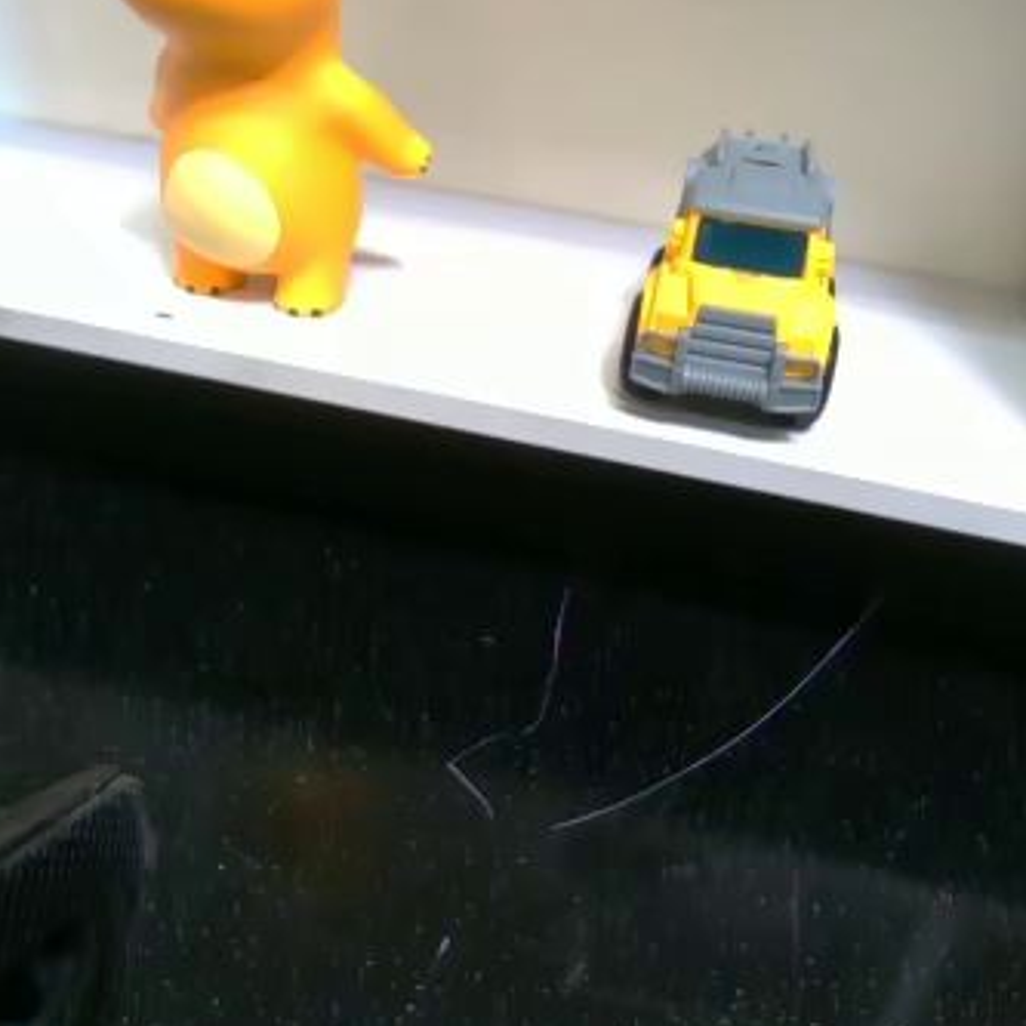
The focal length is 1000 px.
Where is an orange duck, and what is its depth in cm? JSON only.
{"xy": [257, 137], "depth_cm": 30.5}
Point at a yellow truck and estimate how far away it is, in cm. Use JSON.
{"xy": [747, 278], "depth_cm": 28.7}
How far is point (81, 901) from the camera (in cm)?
9.0
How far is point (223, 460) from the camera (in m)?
0.434
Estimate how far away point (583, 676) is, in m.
0.349
